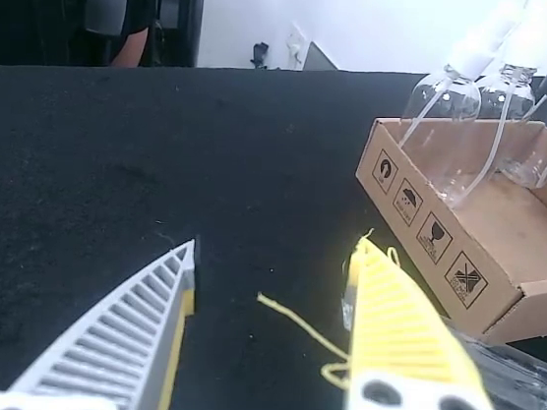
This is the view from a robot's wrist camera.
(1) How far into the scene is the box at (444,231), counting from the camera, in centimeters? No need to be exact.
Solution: Somewhere near 27 cm.
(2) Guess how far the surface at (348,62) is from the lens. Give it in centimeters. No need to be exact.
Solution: Close to 126 cm.
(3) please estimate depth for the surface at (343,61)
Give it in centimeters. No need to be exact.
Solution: I'd estimate 128 cm.
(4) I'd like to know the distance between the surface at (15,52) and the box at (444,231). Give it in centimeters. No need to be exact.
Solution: That's roughly 69 cm.
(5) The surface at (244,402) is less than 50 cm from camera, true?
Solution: yep
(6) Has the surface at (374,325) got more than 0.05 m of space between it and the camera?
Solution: yep
